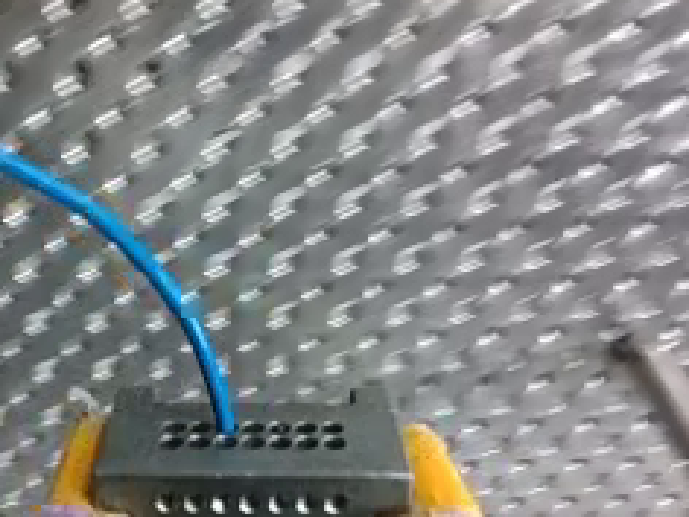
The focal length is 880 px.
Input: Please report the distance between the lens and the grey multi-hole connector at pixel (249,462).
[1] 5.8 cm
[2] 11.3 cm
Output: 2
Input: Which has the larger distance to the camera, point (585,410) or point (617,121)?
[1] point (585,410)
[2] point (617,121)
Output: 1
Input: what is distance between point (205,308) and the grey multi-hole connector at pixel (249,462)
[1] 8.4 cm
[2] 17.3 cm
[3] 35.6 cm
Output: 2
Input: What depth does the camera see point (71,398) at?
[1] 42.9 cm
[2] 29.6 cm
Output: 2
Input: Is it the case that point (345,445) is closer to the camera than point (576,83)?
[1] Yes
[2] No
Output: 1
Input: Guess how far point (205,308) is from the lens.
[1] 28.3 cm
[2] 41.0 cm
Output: 1
